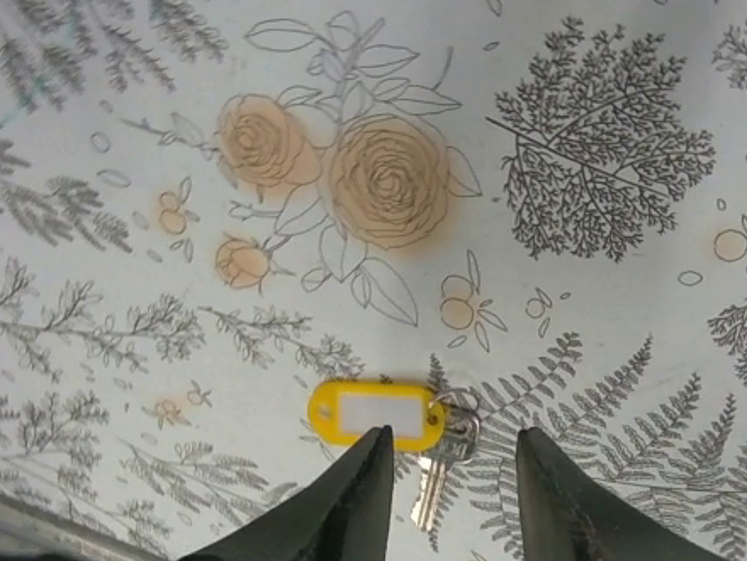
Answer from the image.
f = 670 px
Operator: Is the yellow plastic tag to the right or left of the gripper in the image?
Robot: Left.
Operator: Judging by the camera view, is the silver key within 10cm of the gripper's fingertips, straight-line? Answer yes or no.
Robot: Yes.
